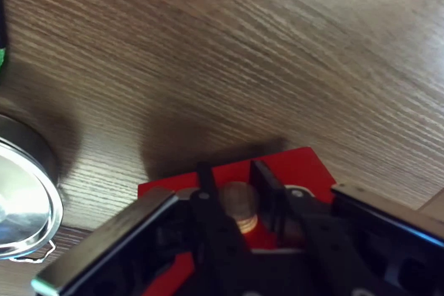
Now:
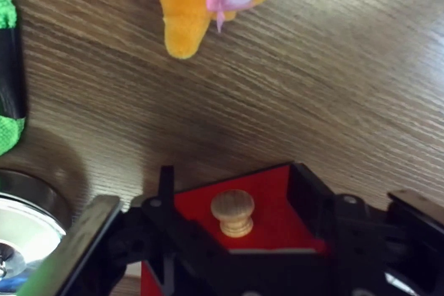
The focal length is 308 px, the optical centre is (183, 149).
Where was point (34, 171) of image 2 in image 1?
[17, 114]
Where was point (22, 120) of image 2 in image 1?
[1, 51]
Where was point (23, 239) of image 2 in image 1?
[5, 186]
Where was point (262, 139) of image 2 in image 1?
[266, 87]
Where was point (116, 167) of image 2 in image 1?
[107, 113]
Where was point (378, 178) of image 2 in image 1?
[387, 138]
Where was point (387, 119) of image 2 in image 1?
[403, 70]
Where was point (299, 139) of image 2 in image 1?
[306, 90]
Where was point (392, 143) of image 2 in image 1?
[406, 99]
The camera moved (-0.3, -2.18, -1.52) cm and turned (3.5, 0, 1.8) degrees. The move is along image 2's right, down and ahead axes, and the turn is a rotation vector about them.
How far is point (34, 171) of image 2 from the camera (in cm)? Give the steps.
Same point in image 1: (17, 114)
Lens distortion: small
With the camera's turn undone = (17, 114) rotated by (-3.5, 0, -1.8) degrees = (17, 138)
Shift in y = 138 - 171 = -33 px
Pixels from centre = 138 - 149 = -11 px
Depth = (focal length * move down - pixels from centre * move ahead) / shift = (308 * (-2.18) - (-11) * (-1.52)) / (-33) = (-671.44 - 16.72) / (-33) = -688.16 / (-33) = 20.9 cm
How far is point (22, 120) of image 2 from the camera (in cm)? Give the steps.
Same point in image 1: (1, 51)
Lens distortion: small
With the camera's turn undone = (1, 51) rotated by (-3.5, 0, -1.8) degrees = (1, 77)
Shift in y = 77 - 120 = -43 px
Pixels from centre = 77 - 149 = -72 px
Depth = (focal length * move down - pixels from centre * move ahead) / shift = (308 * (-2.18) - (-72) * (-1.52)) / (-43) = (-671.44 - 109.44) / (-43) = -780.88 / (-43) = 18.2 cm
